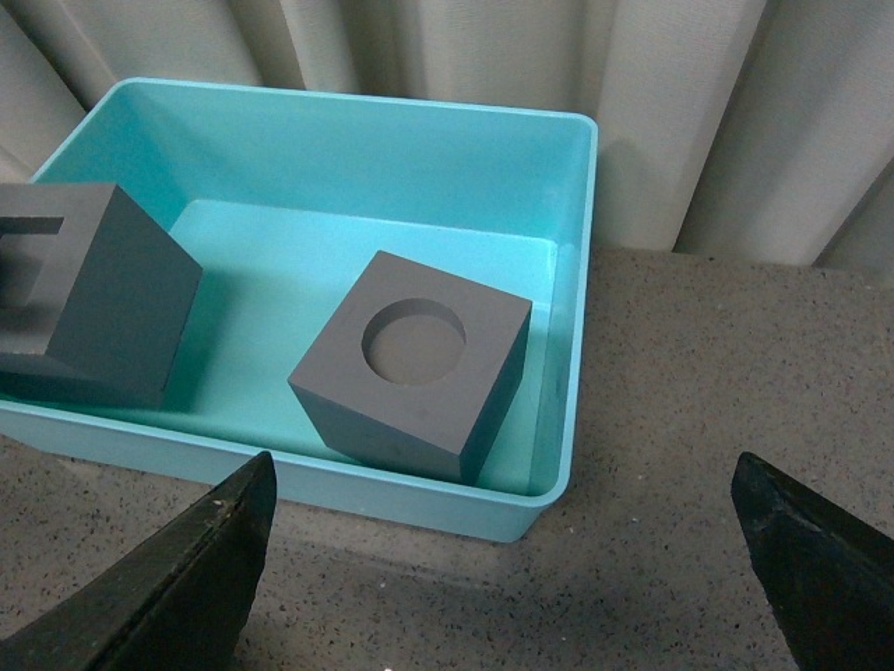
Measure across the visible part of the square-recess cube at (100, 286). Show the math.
Real size ≈ 11.6 cm
Edge pixels: (100, 183), (100, 403)
Size in pixels = 403 − 183 = 220 px
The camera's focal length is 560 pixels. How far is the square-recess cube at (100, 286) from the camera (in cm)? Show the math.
Depth = focal length × real size ÷ size in pixels = 560 × 11.6 ÷ 220 = 29.5 cm
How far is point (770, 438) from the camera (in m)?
0.32
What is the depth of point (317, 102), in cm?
35.2
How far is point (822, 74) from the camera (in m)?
0.31
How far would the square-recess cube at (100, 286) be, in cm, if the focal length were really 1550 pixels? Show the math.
Depth = focal length × real size ÷ size in pixels = 1550 × 11.6 ÷ 220 = 81.7 cm
